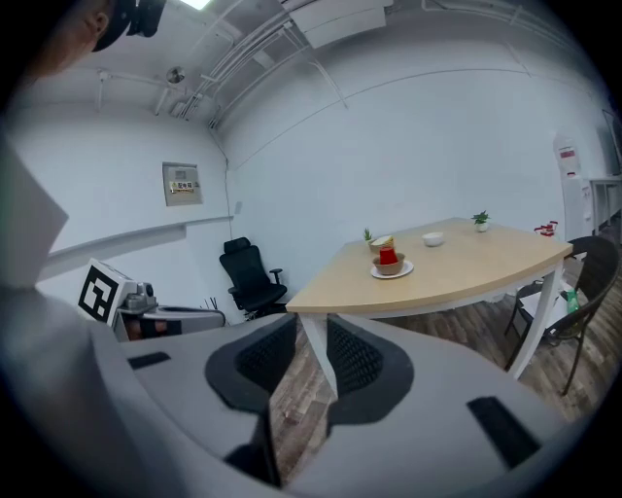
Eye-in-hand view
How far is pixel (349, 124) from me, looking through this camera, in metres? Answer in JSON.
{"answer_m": 1.146}

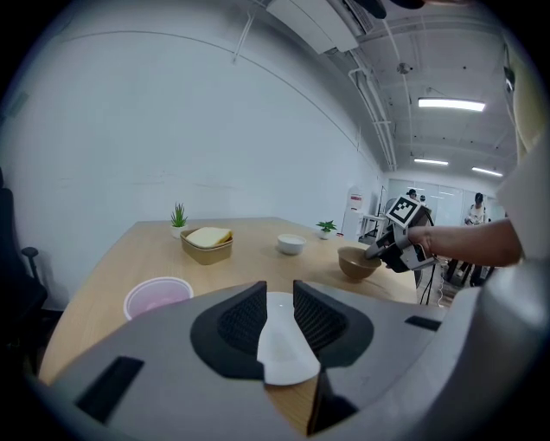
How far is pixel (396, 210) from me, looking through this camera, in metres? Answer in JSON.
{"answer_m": 0.230}

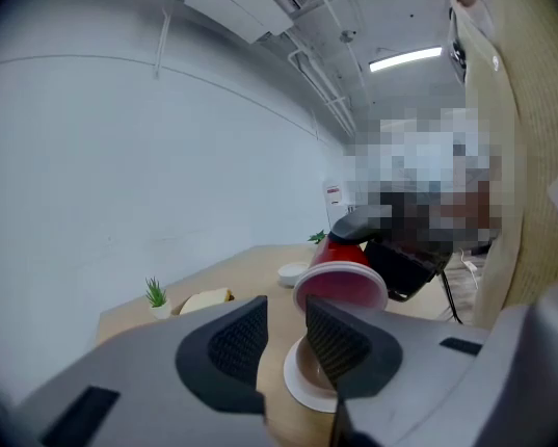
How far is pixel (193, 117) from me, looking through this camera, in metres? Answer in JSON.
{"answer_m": 0.891}

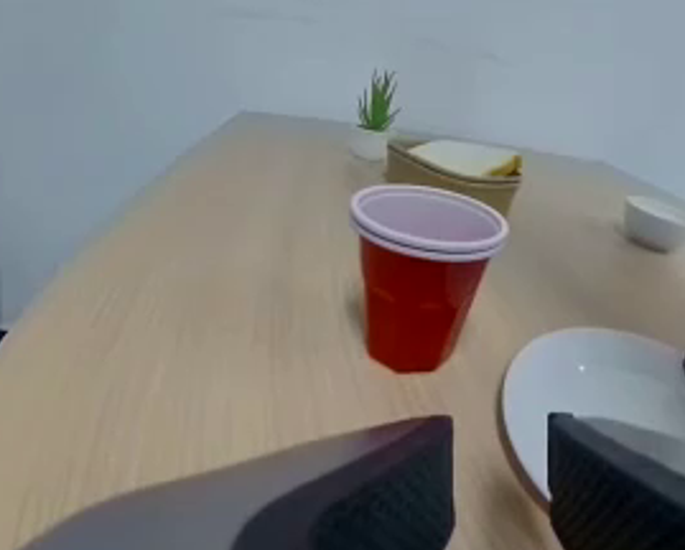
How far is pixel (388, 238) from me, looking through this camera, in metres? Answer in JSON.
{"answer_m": 0.152}

